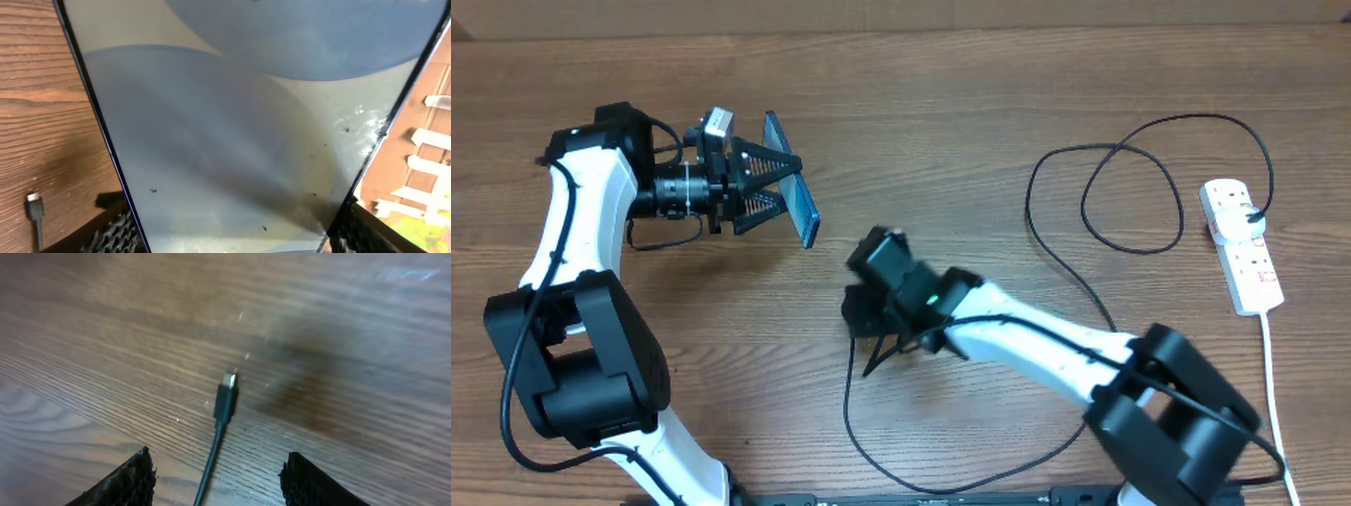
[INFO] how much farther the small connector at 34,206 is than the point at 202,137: 15 centimetres
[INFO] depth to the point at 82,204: 28 centimetres
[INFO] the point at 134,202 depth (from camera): 8 centimetres
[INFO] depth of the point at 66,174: 25 centimetres
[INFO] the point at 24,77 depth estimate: 19 centimetres
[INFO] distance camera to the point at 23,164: 20 centimetres
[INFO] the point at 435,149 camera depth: 100 centimetres
